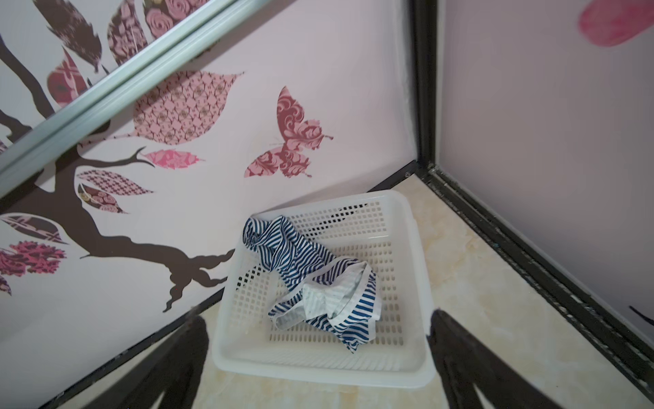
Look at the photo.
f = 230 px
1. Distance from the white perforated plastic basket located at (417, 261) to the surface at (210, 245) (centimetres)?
Approx. 42.8 cm.
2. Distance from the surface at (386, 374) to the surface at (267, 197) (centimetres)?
Approx. 35.3 cm.
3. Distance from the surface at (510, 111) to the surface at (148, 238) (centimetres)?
Approx. 64.5 cm.
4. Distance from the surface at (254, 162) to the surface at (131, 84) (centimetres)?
Approx. 20.2 cm.
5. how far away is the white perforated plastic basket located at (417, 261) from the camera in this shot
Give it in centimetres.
Approx. 33.3 cm.
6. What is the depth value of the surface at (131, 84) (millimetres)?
Approx. 265 mm.
